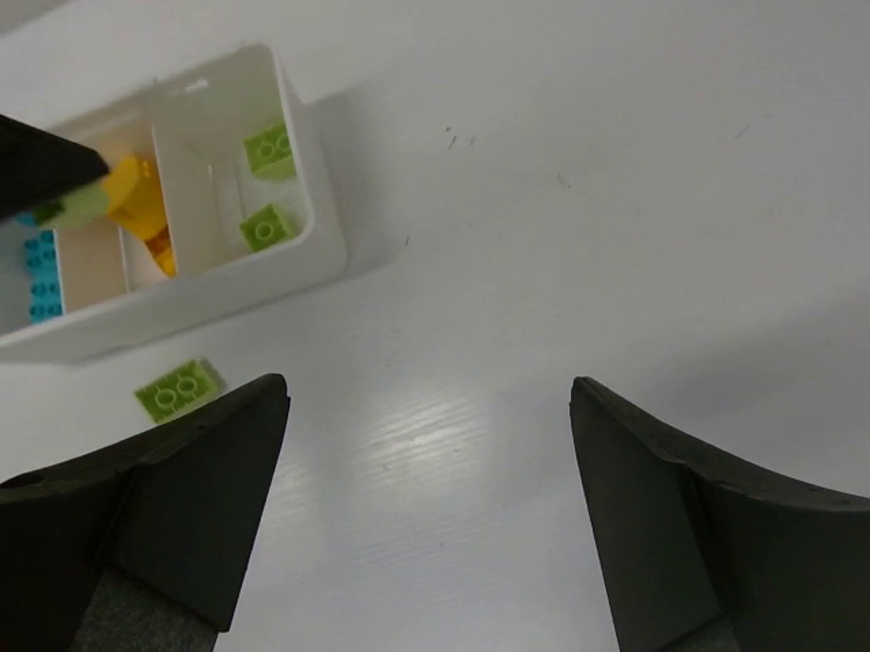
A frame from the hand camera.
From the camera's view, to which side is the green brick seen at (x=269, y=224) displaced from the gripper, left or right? left
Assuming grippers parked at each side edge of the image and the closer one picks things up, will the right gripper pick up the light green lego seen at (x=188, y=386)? no
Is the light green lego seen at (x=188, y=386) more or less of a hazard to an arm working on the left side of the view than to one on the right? more
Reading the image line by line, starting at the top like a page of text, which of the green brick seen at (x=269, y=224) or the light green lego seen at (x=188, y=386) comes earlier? the green brick
